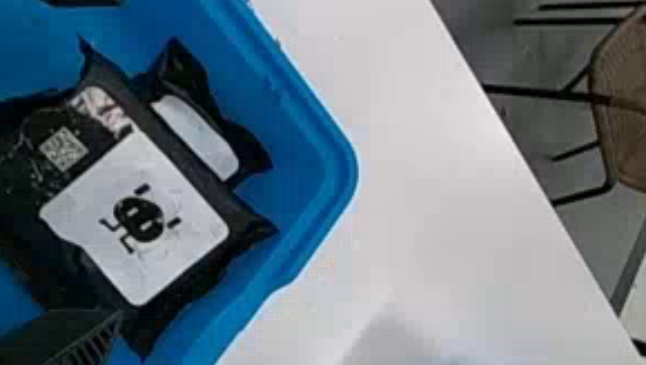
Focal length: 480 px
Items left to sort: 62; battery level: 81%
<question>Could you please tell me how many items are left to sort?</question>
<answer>There are 62 items left to sort.</answer>
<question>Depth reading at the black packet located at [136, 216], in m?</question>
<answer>around 0.21 m</answer>
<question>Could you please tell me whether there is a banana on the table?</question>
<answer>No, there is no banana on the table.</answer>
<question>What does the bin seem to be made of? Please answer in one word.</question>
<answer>Plastic</answer>
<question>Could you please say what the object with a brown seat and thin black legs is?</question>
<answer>A chair</answer>
